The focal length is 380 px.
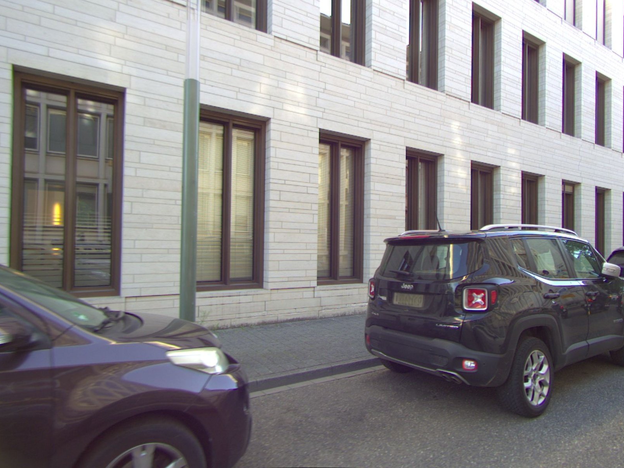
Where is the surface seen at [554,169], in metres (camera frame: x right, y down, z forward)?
(7.96, -2.03, 12.59)

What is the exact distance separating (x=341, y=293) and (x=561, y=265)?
4363 millimetres

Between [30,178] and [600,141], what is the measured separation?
1890cm

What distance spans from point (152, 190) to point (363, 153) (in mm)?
4471

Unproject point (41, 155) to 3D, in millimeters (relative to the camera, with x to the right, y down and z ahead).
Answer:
(-6771, -1885, 9677)

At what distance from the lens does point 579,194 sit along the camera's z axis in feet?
44.3

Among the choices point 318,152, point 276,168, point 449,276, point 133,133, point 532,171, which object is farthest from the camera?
point 532,171

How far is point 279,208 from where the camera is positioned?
23.4 ft

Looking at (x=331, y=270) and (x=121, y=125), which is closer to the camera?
(x=121, y=125)

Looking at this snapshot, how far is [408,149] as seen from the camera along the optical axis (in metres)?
9.29

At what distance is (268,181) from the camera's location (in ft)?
22.9

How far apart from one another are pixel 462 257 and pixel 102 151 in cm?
1015

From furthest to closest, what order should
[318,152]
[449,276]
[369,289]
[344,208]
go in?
1. [344,208]
2. [318,152]
3. [369,289]
4. [449,276]

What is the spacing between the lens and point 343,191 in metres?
8.47

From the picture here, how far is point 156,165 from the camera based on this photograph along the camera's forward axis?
5.96 metres

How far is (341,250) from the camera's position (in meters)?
8.40

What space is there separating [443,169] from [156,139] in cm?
678

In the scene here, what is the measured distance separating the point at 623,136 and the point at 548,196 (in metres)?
7.42

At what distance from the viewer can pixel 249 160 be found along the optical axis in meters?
7.30

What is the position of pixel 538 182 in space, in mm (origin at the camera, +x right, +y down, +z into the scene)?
(7246, -1576, 12249)

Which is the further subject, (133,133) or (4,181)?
(133,133)

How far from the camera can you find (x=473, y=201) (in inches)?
423

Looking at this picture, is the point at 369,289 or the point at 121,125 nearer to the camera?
the point at 369,289
